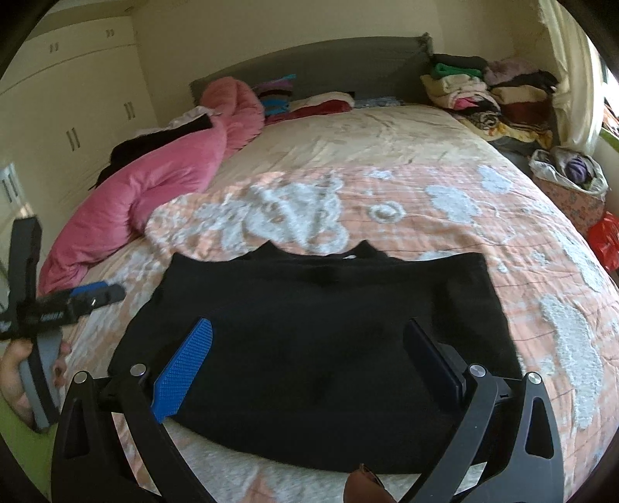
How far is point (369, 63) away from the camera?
131.5 cm

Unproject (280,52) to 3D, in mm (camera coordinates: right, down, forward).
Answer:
(-225, -1666, 1425)

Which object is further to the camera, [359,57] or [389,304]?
[359,57]

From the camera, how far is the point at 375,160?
584 millimetres

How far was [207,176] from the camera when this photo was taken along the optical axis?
0.655 meters

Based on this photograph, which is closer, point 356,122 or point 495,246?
point 495,246

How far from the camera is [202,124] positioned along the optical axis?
75.7cm

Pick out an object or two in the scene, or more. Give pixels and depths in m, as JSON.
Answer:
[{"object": "pink duvet", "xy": [155, 186], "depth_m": 0.566}, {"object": "black garment", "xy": [321, 348], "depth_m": 0.204}]

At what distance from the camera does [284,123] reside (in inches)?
52.89

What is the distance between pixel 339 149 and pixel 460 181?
1.347 feet

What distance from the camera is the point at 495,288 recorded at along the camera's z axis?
0.698ft

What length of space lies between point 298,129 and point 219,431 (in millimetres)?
1251

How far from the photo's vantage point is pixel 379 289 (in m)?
0.247

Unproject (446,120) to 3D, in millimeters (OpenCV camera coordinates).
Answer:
(676, -648, 875)

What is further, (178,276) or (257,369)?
(178,276)

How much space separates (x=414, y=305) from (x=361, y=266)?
0.261ft

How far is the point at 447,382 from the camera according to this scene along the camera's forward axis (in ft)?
0.206

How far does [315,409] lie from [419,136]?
2.890 feet
